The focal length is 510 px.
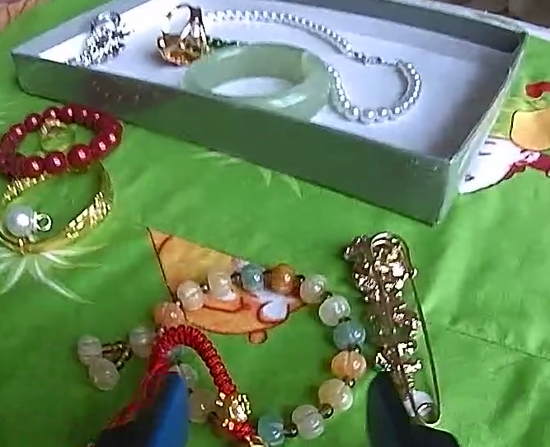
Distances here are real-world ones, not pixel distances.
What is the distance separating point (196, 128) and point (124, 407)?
0.456ft

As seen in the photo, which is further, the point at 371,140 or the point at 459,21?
the point at 459,21

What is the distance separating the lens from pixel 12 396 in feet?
0.484

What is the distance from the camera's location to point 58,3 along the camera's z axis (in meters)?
0.470

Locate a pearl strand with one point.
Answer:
[373,114]

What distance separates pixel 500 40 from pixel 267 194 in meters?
0.191

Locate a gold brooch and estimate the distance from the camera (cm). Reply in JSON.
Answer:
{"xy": [389, 311], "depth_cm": 16.1}

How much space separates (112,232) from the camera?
20.3 cm

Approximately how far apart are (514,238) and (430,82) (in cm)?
13.0

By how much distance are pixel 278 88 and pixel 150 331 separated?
16.7cm

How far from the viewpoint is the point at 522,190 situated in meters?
0.210

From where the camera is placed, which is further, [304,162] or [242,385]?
[304,162]

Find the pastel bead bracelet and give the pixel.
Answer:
(322, 346)

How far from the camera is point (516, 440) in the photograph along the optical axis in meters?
0.126

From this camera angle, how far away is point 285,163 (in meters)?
0.220

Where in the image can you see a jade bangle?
(265, 77)

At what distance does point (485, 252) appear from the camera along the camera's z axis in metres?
0.183

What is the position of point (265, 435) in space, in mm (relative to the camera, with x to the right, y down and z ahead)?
(-3, 59, 133)

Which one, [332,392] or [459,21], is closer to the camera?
[332,392]

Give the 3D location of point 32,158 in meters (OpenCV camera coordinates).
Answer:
(-0.119, -0.034, 0.230)

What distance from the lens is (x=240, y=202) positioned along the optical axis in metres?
0.212

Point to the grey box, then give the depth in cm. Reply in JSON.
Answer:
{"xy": [416, 183], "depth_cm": 18.6}
